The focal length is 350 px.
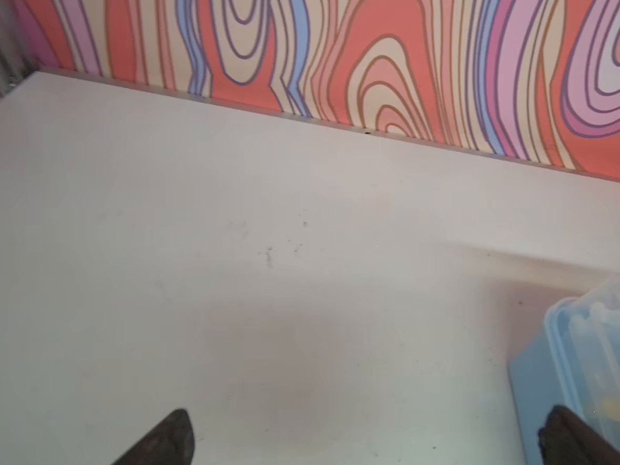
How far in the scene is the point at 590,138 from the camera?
17.96 inches

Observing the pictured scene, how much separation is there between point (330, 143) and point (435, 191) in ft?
0.465

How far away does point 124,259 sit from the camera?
1.045 ft

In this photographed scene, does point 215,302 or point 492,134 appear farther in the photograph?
point 492,134

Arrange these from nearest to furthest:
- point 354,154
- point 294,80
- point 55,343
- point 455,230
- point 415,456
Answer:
point 415,456 < point 55,343 < point 455,230 < point 354,154 < point 294,80

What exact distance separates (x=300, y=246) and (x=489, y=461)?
0.221 metres

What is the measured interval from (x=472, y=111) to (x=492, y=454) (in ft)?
1.290

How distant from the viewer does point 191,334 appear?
0.282 m

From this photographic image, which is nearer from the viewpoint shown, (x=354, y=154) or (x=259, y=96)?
(x=354, y=154)

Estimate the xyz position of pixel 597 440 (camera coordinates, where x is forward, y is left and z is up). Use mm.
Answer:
(69, -64, -43)

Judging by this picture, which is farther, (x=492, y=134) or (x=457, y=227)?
(x=492, y=134)

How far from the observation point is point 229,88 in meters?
0.493

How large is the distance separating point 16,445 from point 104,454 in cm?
4.8

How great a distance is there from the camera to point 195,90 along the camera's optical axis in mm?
503

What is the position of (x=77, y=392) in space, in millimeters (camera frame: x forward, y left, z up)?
(254, 147, -96)

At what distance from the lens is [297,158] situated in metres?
0.418

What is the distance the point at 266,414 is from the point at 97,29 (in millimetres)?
465

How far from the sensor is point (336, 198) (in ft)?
1.255

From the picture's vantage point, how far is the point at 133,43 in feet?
1.547

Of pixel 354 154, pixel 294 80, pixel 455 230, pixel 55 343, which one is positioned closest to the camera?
pixel 55 343

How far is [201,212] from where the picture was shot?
35.7cm

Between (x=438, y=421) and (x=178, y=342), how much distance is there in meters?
0.199

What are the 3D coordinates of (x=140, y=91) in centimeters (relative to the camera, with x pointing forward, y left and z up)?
(47.1, 20.3, 16.2)
